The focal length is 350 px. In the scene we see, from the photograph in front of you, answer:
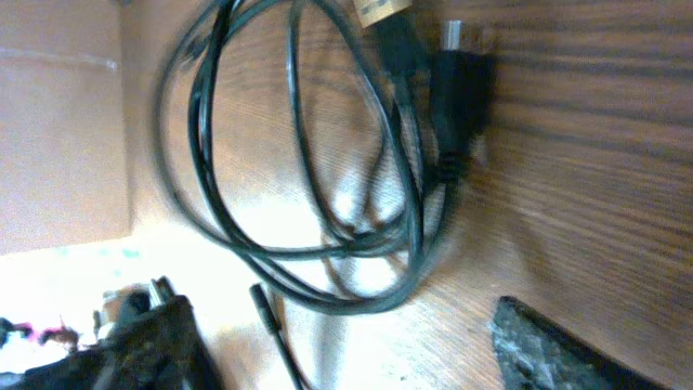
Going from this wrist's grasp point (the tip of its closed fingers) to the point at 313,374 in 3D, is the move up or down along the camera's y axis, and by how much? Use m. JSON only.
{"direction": "down", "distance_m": 0.084}

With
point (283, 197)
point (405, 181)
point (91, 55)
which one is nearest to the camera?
point (405, 181)

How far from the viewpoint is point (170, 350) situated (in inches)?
3.27

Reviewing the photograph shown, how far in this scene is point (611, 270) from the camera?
0.097m

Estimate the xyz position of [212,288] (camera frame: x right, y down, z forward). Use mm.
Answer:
(-144, 105, 385)

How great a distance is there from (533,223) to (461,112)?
43mm

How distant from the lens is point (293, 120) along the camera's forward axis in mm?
223

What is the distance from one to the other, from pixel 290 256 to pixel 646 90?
0.634 ft

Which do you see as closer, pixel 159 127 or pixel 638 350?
pixel 638 350

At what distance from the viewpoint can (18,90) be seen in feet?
2.179

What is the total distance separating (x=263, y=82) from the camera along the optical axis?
251mm

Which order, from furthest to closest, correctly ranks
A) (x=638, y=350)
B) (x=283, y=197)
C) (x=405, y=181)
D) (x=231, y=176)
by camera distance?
(x=231, y=176), (x=283, y=197), (x=405, y=181), (x=638, y=350)

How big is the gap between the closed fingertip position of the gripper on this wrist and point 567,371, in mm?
52

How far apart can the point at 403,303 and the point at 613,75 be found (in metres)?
0.116

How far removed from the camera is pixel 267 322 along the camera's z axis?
0.265 m

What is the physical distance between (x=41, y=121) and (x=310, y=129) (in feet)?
2.525

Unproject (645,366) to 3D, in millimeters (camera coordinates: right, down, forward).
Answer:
(81, 46, 93)

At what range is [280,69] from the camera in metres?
0.230

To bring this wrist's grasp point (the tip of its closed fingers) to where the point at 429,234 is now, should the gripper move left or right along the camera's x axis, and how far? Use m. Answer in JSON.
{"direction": "right", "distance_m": 0.035}

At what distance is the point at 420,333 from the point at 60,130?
33.88 inches

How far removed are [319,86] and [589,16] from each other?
13.0 cm

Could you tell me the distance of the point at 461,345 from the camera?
13.8 cm

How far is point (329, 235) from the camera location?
0.201 m

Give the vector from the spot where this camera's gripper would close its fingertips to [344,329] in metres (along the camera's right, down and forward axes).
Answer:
(0.001, 0.042, 0.103)

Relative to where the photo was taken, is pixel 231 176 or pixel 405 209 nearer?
pixel 405 209

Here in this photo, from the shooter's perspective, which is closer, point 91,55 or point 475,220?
point 475,220

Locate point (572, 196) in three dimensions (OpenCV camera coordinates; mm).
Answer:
(68, 1, 103)
